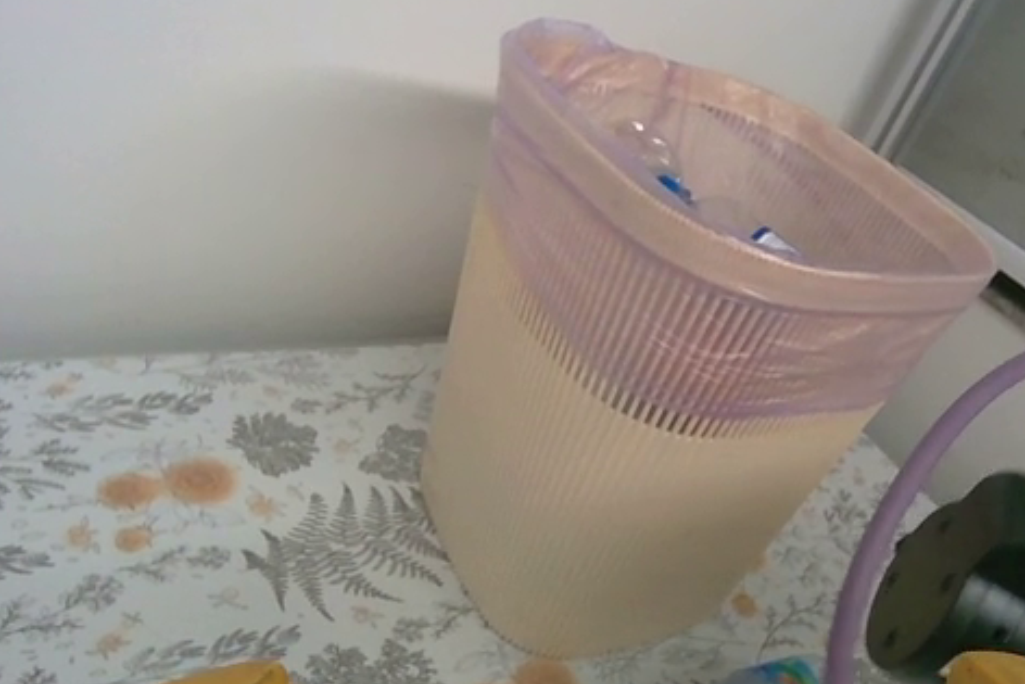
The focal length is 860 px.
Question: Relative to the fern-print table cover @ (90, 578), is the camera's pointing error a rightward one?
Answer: yes

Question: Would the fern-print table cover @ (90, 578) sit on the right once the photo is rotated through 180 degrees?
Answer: yes

